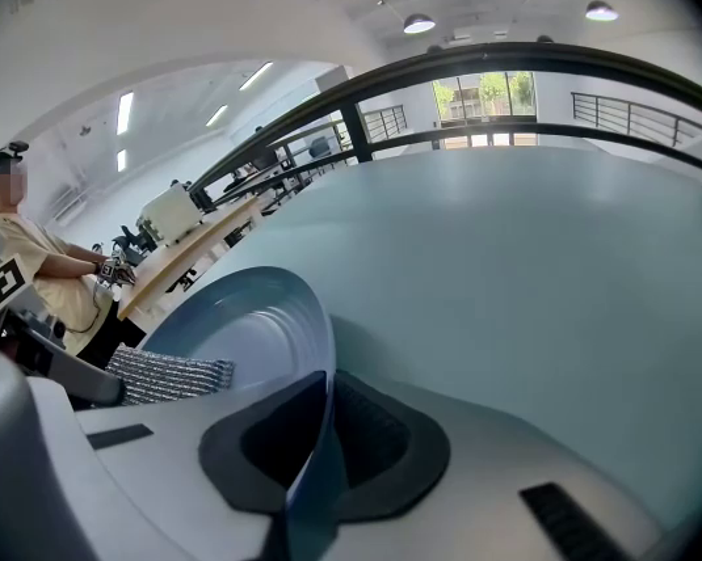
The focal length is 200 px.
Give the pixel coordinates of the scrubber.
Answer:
(169, 374)

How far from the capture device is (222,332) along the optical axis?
17.7cm

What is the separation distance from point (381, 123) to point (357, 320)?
601.9 cm

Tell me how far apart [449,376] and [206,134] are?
7.82m

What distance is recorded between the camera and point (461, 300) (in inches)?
5.69

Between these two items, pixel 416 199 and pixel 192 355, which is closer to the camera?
pixel 192 355

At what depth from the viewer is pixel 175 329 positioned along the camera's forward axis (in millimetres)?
179

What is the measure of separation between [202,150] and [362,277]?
24.300 ft

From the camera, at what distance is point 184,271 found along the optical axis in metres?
0.64

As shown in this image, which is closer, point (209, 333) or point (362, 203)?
point (209, 333)

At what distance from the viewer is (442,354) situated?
0.12 metres

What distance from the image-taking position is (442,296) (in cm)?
15.3

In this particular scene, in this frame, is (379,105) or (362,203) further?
(379,105)

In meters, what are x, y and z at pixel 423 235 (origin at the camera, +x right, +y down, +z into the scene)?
(0.082, -0.051, 0.217)

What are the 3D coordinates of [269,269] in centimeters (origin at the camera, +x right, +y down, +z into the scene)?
(-7.6, -1.0, 17.5)

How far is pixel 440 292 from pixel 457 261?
42 mm

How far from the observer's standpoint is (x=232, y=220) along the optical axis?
798mm

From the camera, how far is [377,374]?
124 millimetres
